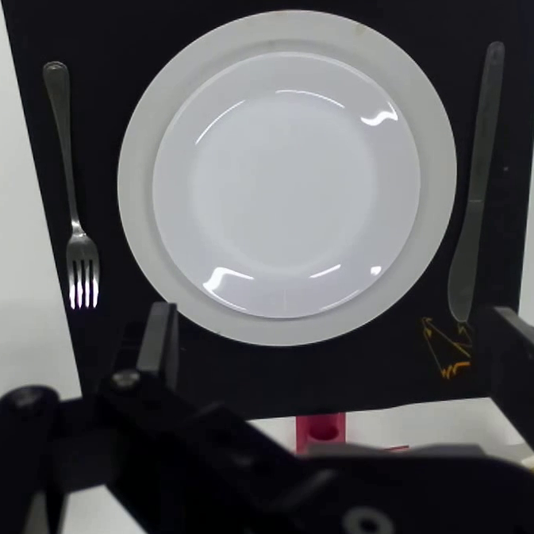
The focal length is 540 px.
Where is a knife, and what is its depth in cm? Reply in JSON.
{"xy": [466, 255], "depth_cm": 42.8}
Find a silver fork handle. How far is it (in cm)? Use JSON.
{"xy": [56, 74], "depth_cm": 38.5}
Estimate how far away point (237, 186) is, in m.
0.401
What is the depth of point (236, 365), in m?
0.460
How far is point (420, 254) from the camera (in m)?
0.410
